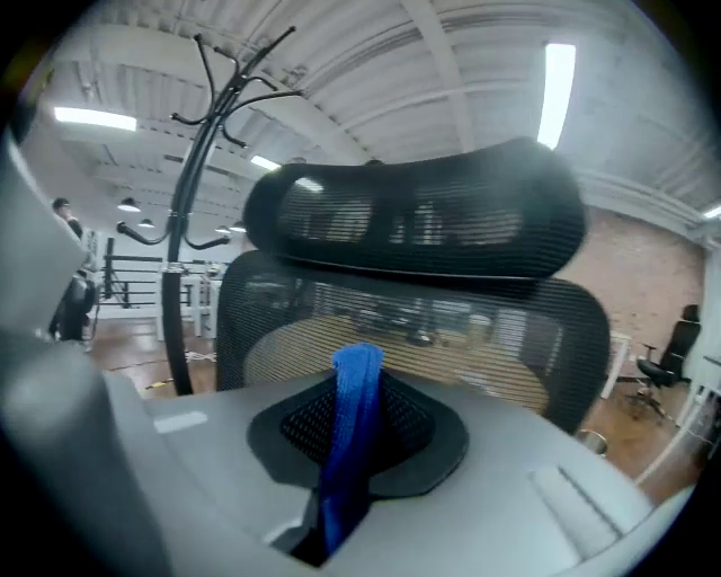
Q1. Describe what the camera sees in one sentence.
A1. A fisheye view of an office-like space with a black mesh chair just ahead, a dark coat rack to its left, a brick wall behind on the right, and a blue cloth at the gripper in the foreground.

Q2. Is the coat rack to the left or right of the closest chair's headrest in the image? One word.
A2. Left

Q3. Find the distance between the point at 290,385 and the camera. Tell me briefly.
A3. Depth: 6.9 cm.

Q4. How far from the cloth at 355,418 is the point at 519,326? Tell me briefly.
A4. About 15.3 cm.

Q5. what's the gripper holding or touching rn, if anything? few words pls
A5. a blue cloth

Q6. Where along the depth axis is the cloth at 355,418, counting from the camera? Tell me briefly.
A6. The cloth at 355,418 sits about 8.0 cm away.

